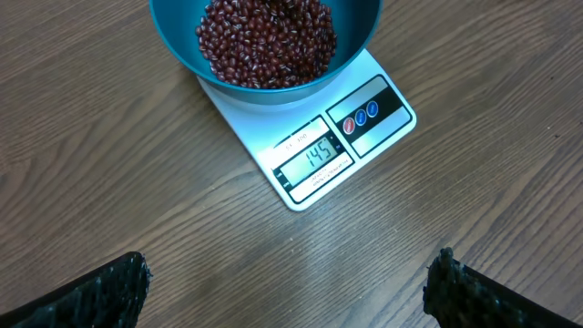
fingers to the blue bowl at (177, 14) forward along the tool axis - 19 centimetres.
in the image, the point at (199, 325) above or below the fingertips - Below.
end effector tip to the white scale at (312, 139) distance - 19 centimetres.
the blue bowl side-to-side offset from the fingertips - 9 centimetres to the left.
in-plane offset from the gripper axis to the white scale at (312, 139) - 2 centimetres to the right / 3 centimetres down.
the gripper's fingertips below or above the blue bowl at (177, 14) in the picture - Below.
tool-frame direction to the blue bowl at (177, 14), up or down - Up.
